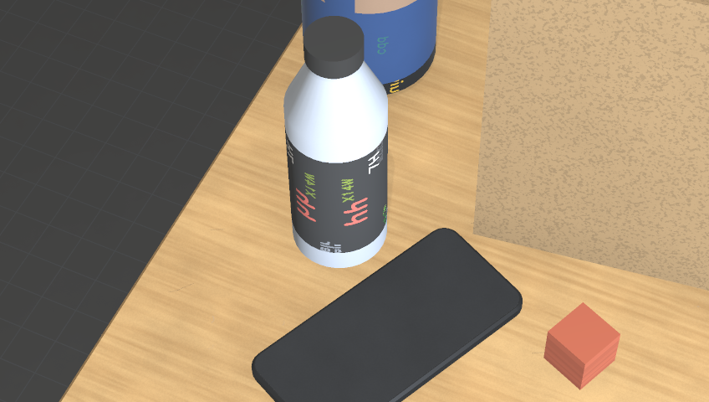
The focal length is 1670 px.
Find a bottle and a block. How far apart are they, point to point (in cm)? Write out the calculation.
Bottle: pixel (337, 147), depth ≈ 84.8 cm
Block: pixel (581, 346), depth ≈ 87.4 cm
Offset in the image plane ≈ 16.3 cm
Depth offset = 87.4 − 84.8 = 2.6 cm
Total distance = √(offset in the image plane² + depth offset²) = √(16.3² + 2.6²) = 16.5 cm
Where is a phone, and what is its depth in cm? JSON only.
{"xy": [392, 327], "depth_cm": 90.4}
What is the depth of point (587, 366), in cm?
87.3
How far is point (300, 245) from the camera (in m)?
0.939
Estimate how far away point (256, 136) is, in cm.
99.3
